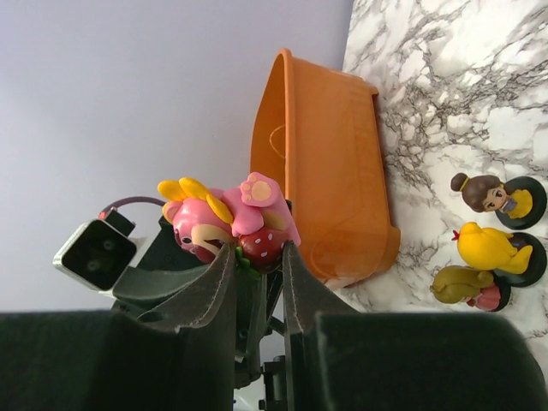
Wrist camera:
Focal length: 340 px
In camera coordinates, the spot at pixel (229, 76) has a depth of 70 cm.
For the spot at pixel (455, 287) versus the spot at pixel (86, 131), closer to the camera is the spot at pixel (455, 287).
The spot at pixel (102, 84) lies at roughly 65 cm from the camera.
The depth of the spot at pixel (254, 96) is 72 cm.
